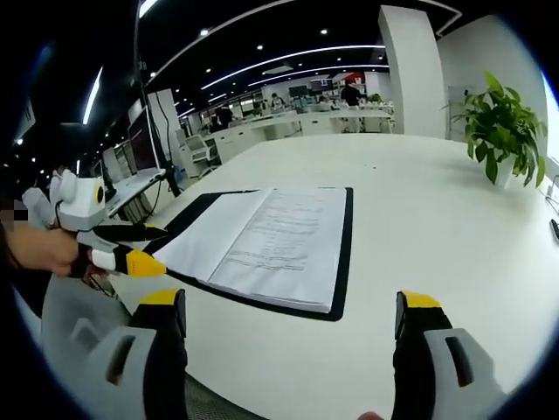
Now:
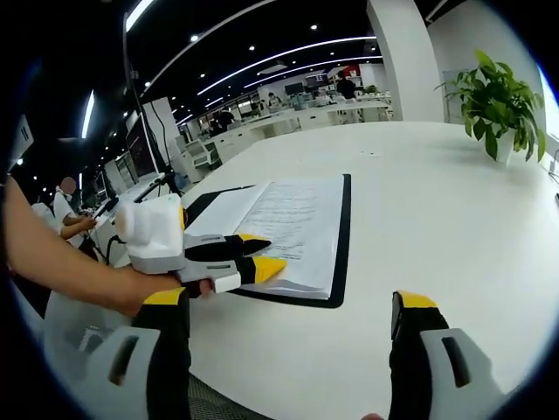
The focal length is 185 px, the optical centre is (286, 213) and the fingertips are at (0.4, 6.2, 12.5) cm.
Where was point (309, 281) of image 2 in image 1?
[311, 294]
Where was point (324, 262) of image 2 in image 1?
[326, 276]
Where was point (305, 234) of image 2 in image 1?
[307, 246]
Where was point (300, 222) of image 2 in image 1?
[303, 234]
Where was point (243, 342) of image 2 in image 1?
[244, 348]
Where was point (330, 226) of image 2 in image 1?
[332, 240]
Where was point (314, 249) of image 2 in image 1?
[316, 262]
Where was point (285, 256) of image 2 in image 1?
[287, 268]
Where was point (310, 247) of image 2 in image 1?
[312, 260]
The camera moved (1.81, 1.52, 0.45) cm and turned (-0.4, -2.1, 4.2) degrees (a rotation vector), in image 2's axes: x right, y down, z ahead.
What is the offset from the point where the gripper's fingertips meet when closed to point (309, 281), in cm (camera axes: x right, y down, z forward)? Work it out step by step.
In image 1: (311, 294)
Lens distortion: too large to triangulate
Depth by eye: about 19.6 cm
Right of the camera: about 2.6 cm
Down from the camera: about 7.5 cm
Offset = (right, down, depth) - fingertips = (2.6, 7.5, 19.6) - (0.4, 6.2, 12.5) = (2.2, 1.3, 7.1) cm
Would the fingertips close on that exact spot? no
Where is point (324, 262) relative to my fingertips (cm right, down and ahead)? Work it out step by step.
In image 1: (326, 276)
Lens distortion: small
With the camera's turn undone = (326, 276) rotated by (0.4, 2.1, -4.2) degrees = (338, 272)
Parallax in x = 338 - 324 = 14 px
Pixels from centre = 338 - 286 = 52 px
Depth = (focal length * move right - pixels from centre * move ahead) / parallax = (185 * 1.81 - 52 * 0.45) / 14 = (334.85 - 23.4) / 14 = 311.45 / 14 = 22.2 cm
Right of the camera: about 4.7 cm
Down from the camera: about 6.0 cm
Offset = (right, down, depth) - fingertips = (4.7, 6.0, 22.2) - (0.4, 6.2, 12.5) = (4.3, -0.2, 9.7) cm
Would the fingertips close on that exact spot? no
